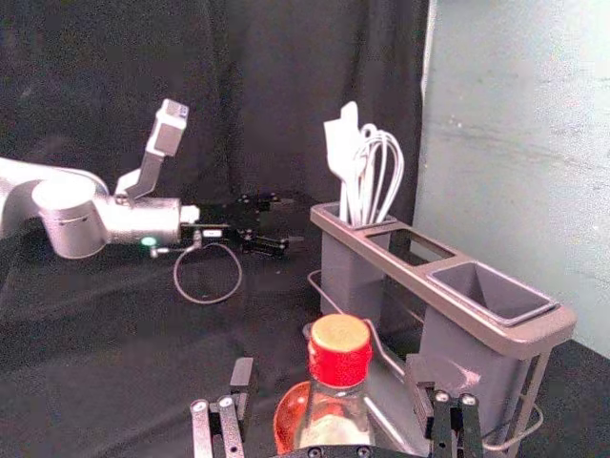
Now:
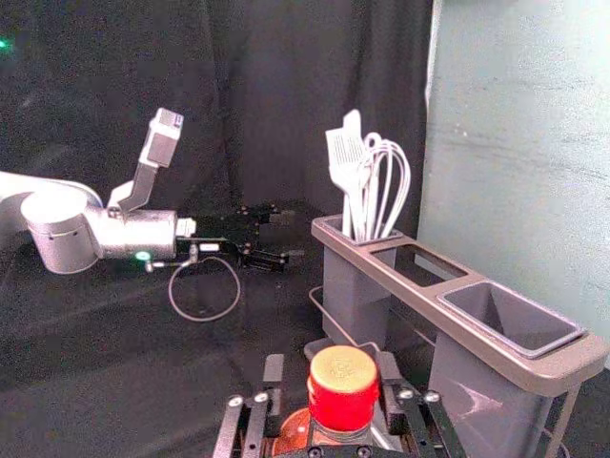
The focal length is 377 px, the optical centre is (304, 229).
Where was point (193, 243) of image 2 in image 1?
[196, 229]
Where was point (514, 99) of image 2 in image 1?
[507, 92]
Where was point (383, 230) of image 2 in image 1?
[378, 216]
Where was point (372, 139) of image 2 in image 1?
[368, 130]
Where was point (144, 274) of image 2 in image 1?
[149, 259]
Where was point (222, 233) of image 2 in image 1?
[224, 220]
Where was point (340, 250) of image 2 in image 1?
[338, 234]
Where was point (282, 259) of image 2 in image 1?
[282, 244]
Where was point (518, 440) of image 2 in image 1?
[497, 400]
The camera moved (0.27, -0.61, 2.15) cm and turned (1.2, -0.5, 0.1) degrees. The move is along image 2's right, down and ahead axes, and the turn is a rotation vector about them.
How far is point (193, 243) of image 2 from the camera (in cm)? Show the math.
Match in image 1: (196, 229)
Lens distortion: small
With the camera's turn undone = (196, 229) rotated by (-1.2, 0.5, -0.1) degrees = (200, 237)
Shift in x = 200 - 193 = 7 px, too small to triangulate
Estimated depth ≈ 43.5 cm
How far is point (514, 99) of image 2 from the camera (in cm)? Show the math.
Match in image 1: (507, 92)
Lens distortion: small
With the camera's turn undone = (507, 92) rotated by (-1.2, 0.5, -0.1) degrees = (510, 100)
Shift in x = 510 - 514 = -4 px, too small to triangulate
Estimated depth ≈ 73.4 cm
